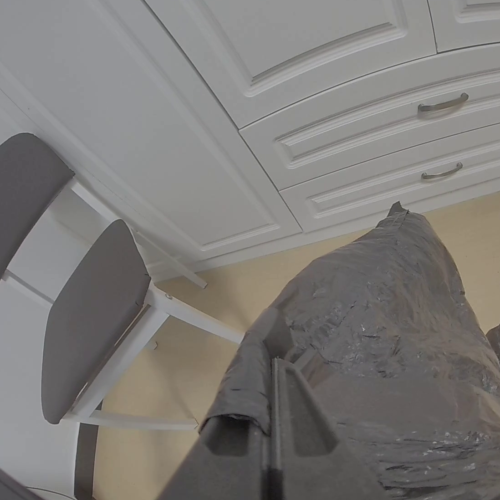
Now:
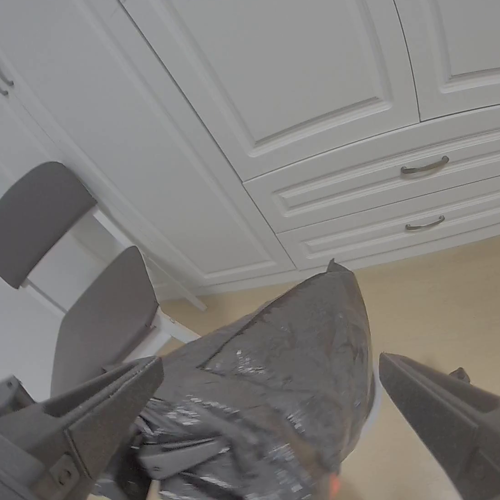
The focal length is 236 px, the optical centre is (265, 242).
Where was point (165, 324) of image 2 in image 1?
[161, 301]
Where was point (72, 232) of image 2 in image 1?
[51, 212]
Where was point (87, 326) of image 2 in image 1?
[74, 314]
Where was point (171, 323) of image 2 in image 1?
[167, 299]
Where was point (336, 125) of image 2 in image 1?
[346, 55]
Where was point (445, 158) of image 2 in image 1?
[464, 95]
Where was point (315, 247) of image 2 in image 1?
[324, 204]
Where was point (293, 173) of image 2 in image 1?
[298, 115]
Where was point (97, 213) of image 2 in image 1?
[76, 186]
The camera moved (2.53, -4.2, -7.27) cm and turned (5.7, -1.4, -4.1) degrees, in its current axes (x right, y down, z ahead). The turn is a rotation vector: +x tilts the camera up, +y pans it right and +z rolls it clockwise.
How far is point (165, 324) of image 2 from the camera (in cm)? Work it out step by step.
In image 1: (161, 301)
Lens distortion: too large to triangulate
Estimated depth ≈ 44.5 cm
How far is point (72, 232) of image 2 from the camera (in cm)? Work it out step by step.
In image 1: (51, 212)
Lens distortion: too large to triangulate
Estimated depth ≈ 77.2 cm
